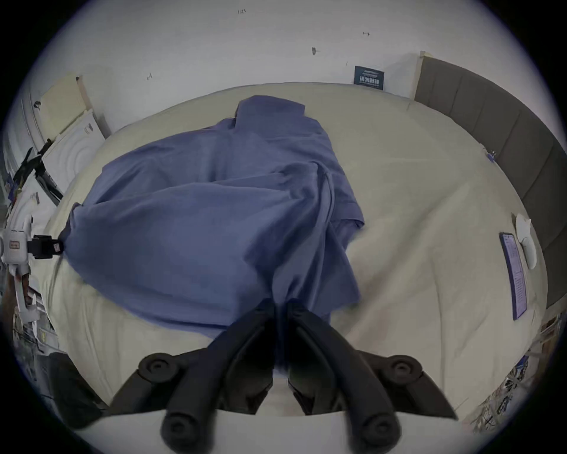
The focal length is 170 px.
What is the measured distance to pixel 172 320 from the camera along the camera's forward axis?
11.1 cm

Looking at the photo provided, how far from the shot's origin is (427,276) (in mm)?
116

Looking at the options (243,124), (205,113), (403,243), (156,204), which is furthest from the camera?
(205,113)

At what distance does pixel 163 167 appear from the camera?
212 millimetres

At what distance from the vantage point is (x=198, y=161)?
207mm

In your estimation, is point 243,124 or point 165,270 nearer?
point 165,270

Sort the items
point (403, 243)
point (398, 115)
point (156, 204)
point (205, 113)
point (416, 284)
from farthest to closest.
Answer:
point (205, 113), point (398, 115), point (156, 204), point (403, 243), point (416, 284)

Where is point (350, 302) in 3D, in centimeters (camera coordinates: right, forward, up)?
(5.2, 11.4, -5.7)

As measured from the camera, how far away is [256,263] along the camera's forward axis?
0.432ft

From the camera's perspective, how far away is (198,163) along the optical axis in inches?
8.06

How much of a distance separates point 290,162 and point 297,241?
9.9 centimetres

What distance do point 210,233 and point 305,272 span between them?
3.68 inches

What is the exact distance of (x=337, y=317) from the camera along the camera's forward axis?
0.359 ft

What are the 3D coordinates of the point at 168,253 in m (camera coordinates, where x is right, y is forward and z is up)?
(-0.116, 0.142, -0.026)

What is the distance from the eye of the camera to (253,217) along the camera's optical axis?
148mm

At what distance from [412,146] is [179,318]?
413 mm

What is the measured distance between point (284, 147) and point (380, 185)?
129 millimetres

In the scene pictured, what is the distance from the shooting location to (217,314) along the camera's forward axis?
0.117 meters

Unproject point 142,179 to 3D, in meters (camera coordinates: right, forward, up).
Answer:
(-0.230, 0.202, 0.078)

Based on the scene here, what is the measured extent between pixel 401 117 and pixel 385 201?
0.370 metres

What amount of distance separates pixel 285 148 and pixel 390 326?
0.731ft

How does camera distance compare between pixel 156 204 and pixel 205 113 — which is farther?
pixel 205 113

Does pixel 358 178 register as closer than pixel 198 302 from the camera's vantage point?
No
